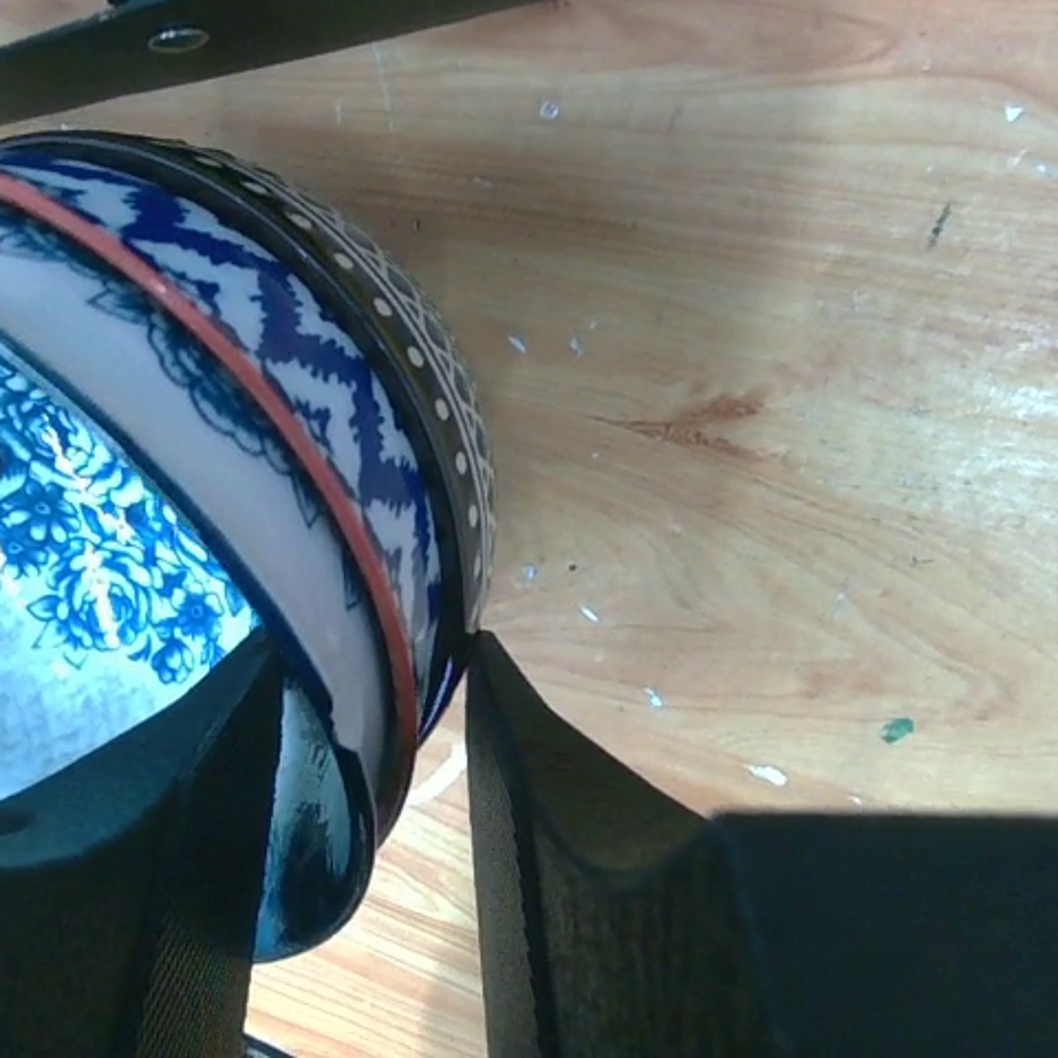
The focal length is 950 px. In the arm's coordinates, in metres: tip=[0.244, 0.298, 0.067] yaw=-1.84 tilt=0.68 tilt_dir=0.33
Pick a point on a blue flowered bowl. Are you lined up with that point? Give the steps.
Blue flowered bowl: at (67, 600)
Where the gripper would land if lowered vertically: (484, 549)
Error right in the picture: about -0.057 m
Error up in the picture: about 0.000 m
Picture right, in the arm's axes = (cos(yaw), sin(yaw)) = (cos(-1.84), sin(-1.84)) = (-0.266, -0.964)
Picture up, in the arm's axes = (-sin(yaw), cos(yaw)) = (0.964, -0.266)
Move = error right * picture right + error up * picture up = -0.057 * (-0.266, -0.964) + 0.000 * (0.964, -0.266) = (0.015, 0.055) m
Target = tip + move = (0.244, 0.298) + (0.015, 0.055) = (0.259, 0.353) m
Distance to move = sqrt(0.015^2 + 0.055^2) = 0.057 m
Lined up (within 0.02 m)? 0.057 >= 0.02, so no
